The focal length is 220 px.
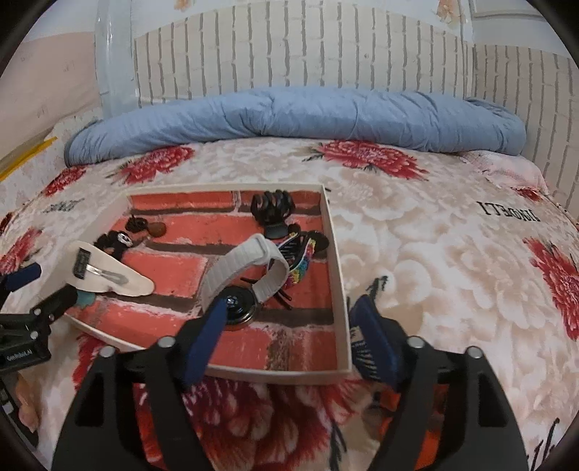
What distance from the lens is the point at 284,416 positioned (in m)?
0.11

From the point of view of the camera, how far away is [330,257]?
20.7 cm

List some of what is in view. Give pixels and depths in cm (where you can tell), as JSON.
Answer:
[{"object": "white-rimmed tray", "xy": [339, 289], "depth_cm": 16.3}, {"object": "white band", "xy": [250, 254]}, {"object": "felt hair clip", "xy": [119, 275], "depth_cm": 17.9}, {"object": "rolled blue duvet", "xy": [289, 112], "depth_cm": 56.1}, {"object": "bedspread", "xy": [434, 254], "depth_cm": 22.0}, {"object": "rainbow clip", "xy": [300, 260], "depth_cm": 19.6}]

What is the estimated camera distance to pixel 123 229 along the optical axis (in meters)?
0.26

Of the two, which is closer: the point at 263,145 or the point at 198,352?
the point at 198,352

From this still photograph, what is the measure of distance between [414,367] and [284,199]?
209 mm

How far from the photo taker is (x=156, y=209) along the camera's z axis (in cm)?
30.5

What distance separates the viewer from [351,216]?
29.0 cm

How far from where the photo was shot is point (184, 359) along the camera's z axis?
0.07 m

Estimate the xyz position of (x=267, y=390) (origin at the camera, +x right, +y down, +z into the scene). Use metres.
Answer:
(-0.016, 0.106, 0.128)

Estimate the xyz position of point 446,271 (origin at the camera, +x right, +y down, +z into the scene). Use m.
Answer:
(0.172, 0.037, 0.200)

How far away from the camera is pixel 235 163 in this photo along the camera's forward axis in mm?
440

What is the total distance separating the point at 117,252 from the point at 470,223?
50.4 cm

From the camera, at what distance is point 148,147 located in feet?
1.95

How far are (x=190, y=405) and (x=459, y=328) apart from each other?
0.754 ft

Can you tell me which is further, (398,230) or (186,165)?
(186,165)

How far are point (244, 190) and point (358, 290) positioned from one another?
0.654 feet
